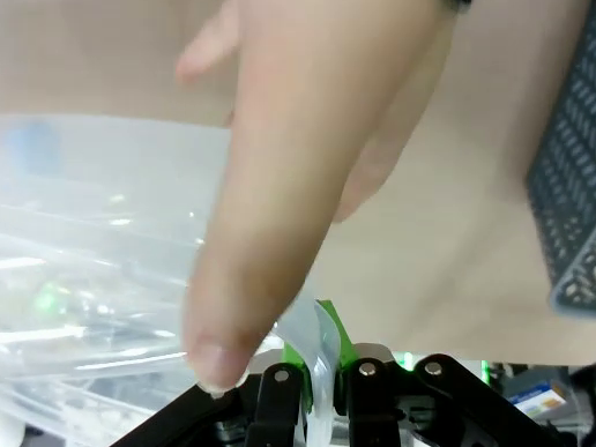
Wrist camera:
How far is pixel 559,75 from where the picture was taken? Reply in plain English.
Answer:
The z-distance from the camera to pixel 559,75 is 26.3 cm.
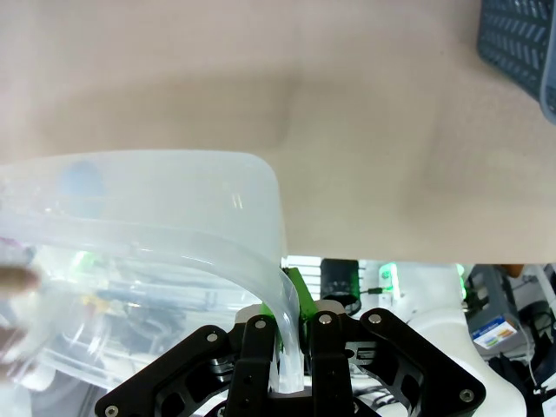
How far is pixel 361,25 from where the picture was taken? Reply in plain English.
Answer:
The z-distance from the camera to pixel 361,25 is 23.7 cm.
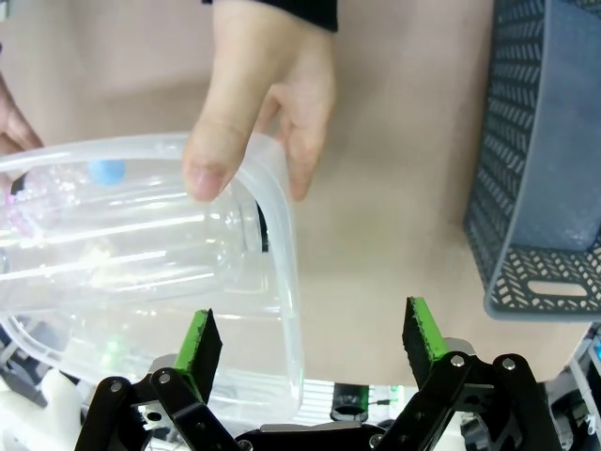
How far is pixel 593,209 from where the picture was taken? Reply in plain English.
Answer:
The z-distance from the camera to pixel 593,209 is 30.4 cm.
